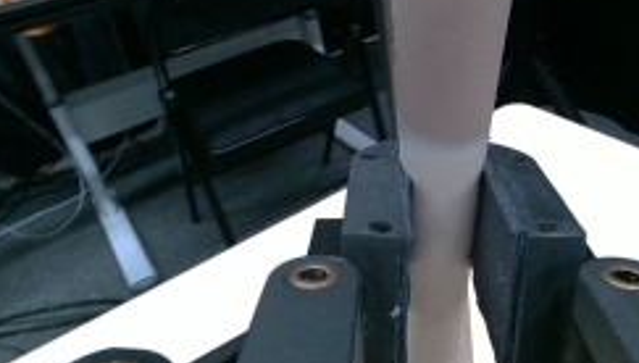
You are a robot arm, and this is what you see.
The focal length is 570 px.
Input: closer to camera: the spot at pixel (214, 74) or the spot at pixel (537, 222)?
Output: The spot at pixel (537, 222)
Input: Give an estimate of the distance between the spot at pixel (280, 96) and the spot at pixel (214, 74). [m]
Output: Approx. 0.25 metres
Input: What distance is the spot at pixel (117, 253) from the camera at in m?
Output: Approx. 1.68 metres
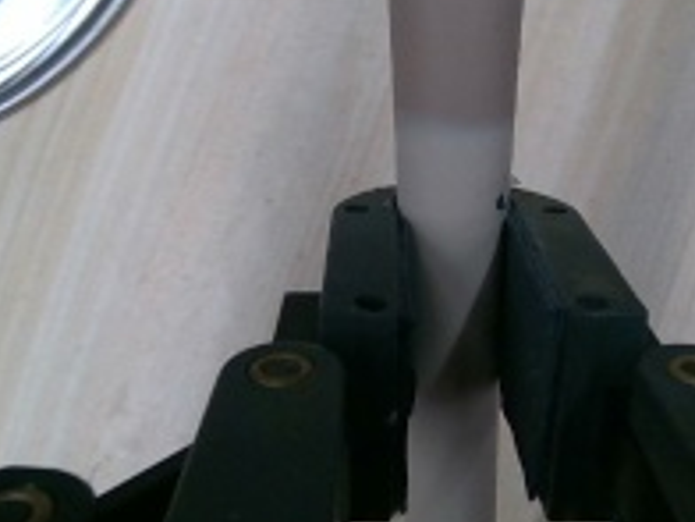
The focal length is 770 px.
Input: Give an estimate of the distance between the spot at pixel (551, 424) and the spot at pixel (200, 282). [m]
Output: Approx. 0.11 metres
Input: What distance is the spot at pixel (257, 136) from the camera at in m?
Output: Approx. 0.18 metres
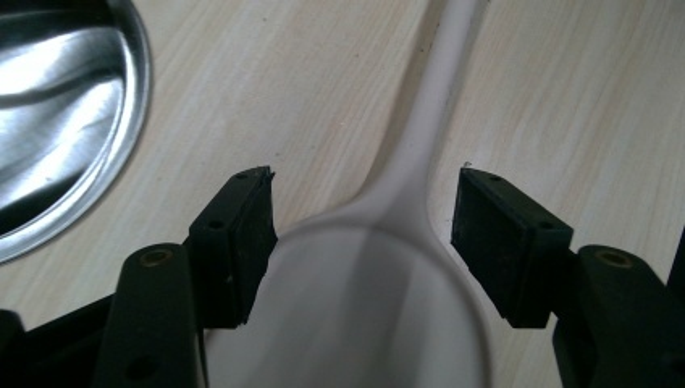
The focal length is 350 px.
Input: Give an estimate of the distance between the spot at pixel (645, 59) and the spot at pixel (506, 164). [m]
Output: Approx. 0.08 metres
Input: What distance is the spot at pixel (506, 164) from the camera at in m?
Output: Approx. 0.14 metres
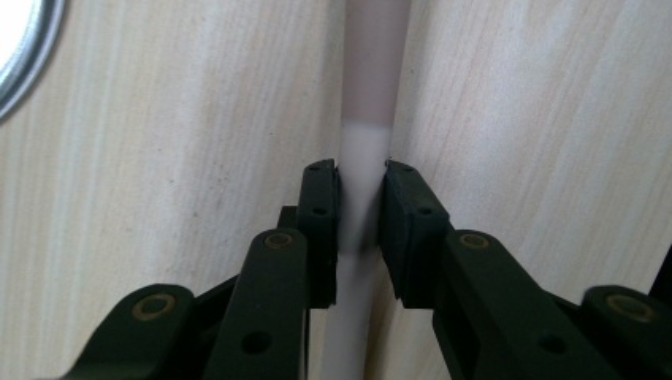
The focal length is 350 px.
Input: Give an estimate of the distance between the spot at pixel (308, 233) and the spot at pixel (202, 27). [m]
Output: Approx. 0.08 metres
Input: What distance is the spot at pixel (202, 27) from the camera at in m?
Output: Approx. 0.11 metres
